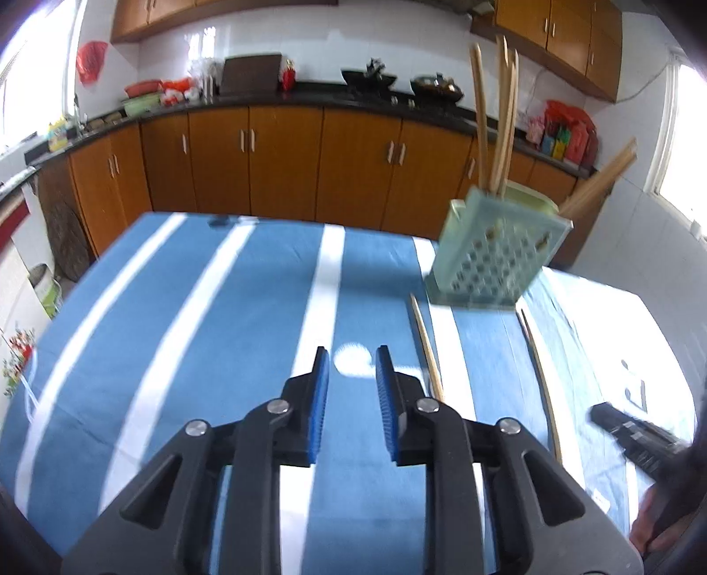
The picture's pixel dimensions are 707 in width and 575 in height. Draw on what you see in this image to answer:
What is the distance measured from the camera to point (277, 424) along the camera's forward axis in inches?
2.71

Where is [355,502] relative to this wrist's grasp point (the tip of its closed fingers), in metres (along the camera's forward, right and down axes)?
(0.016, 0.002, 0.114)

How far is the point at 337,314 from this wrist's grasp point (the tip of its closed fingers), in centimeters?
14.8

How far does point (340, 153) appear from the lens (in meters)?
1.26

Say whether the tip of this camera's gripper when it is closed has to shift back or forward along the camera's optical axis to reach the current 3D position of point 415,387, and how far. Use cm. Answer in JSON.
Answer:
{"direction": "back", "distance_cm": 4.1}

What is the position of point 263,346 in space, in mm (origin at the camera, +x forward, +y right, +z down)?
(235, -81, 53)

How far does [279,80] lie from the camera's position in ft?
4.45

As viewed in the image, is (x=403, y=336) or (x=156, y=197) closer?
(x=403, y=336)

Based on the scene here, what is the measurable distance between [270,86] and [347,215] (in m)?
1.07

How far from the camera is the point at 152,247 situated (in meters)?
0.31

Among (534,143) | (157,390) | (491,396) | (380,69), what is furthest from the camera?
(534,143)

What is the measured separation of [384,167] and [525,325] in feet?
3.97

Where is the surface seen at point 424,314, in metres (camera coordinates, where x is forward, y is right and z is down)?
(0.296, 0.081, 0.029)

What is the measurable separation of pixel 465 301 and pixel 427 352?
93 mm

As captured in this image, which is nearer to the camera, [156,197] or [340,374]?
[340,374]

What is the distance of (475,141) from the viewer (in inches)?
45.55

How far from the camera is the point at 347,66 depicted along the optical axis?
1340 mm

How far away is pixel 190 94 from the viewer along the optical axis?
51.34 inches

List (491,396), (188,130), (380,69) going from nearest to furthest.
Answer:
(491,396) < (380,69) < (188,130)

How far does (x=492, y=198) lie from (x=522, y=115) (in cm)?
206.5

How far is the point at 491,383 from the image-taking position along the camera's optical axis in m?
0.23

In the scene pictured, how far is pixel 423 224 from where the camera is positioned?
152.4cm

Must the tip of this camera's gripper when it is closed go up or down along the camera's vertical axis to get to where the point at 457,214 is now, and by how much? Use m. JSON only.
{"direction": "up", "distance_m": 0.111}

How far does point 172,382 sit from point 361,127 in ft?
4.33

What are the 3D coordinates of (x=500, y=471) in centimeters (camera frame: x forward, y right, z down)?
(5.3, 4.0, 4.9)

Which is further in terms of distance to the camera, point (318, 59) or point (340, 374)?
point (318, 59)

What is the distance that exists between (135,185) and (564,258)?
2997 millimetres
